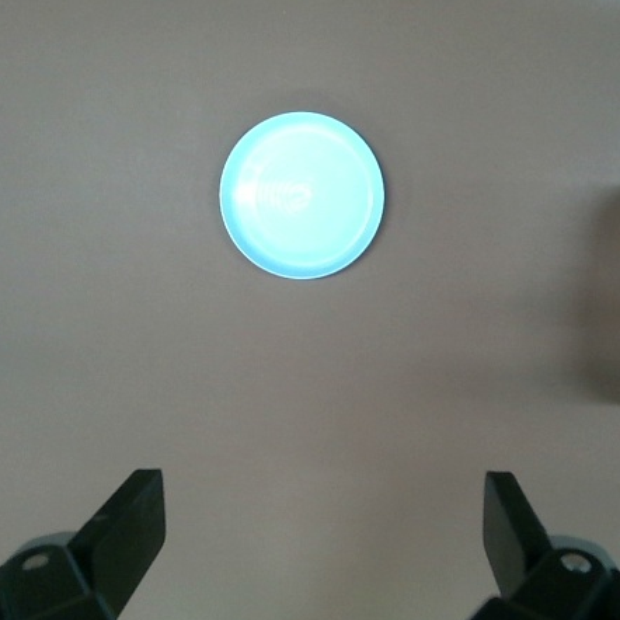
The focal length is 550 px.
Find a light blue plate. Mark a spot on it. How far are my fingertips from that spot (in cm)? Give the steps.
Where the fingertips would meet: at (323, 501), depth: about 16.4 cm
Light blue plate: at (302, 188), depth: about 62.1 cm
Ahead = object depth - fingertip depth = 62.1 - 16.4 = 45.7 cm
Right of the fingertips: about -5.3 cm
Down from the fingertips: about -18.5 cm
Straight-line distance = sqrt(ahead^2 + right^2 + down^2) = sqrt(45.7^2 + (-5.3)^2 + (-18.5)^2) = 49.6 cm
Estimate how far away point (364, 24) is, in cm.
60.4
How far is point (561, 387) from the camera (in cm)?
64.6
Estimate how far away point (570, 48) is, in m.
0.599
